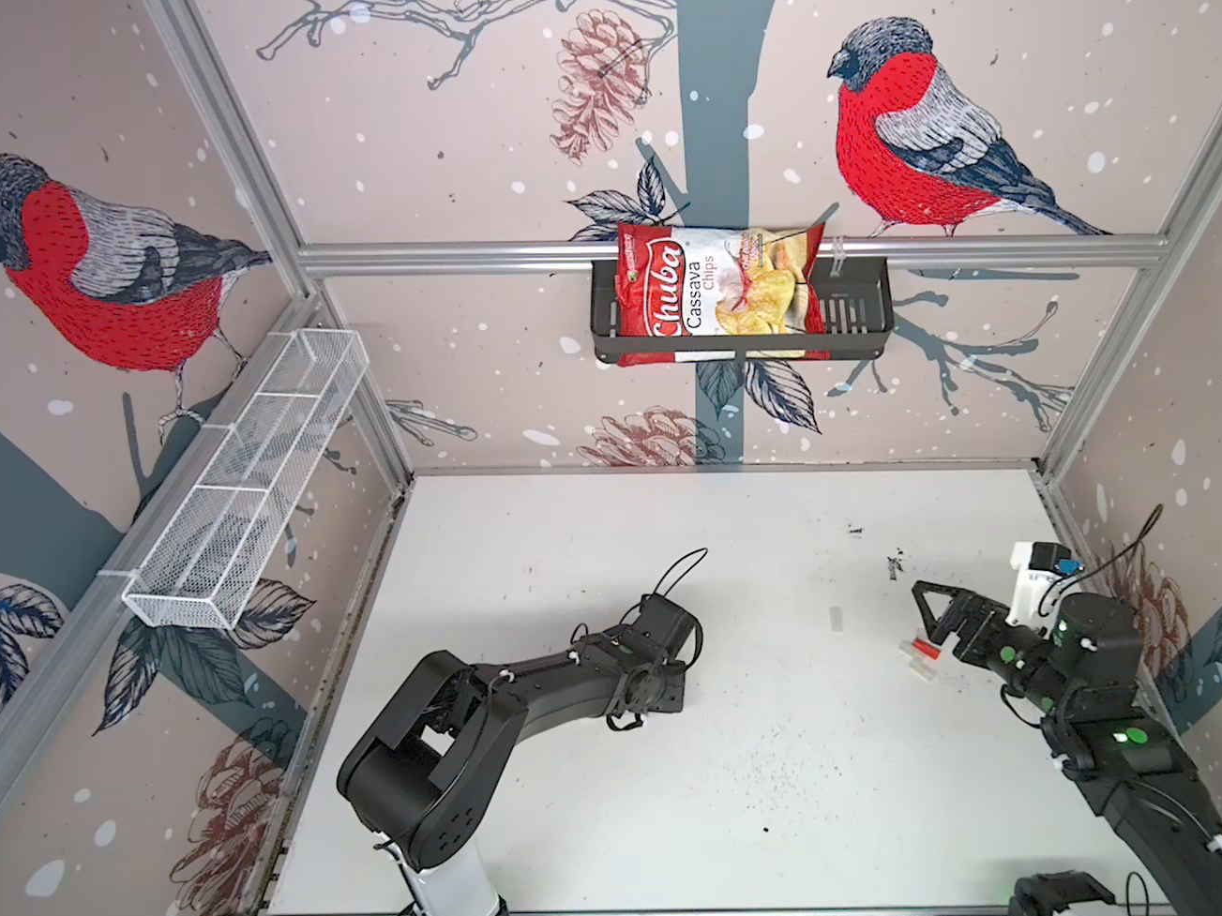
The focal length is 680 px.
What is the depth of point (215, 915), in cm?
79.7
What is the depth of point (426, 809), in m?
0.466
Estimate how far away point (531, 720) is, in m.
0.533
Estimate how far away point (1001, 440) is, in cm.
122.3
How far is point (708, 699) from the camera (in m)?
0.942
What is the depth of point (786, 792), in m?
0.867
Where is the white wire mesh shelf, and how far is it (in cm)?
(240, 503), 77.0 cm
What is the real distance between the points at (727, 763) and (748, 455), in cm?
58.4
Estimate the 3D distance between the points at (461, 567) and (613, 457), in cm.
33.6
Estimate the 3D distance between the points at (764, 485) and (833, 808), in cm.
58.0
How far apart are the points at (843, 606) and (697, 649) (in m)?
0.347
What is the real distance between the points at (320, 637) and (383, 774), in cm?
64.8
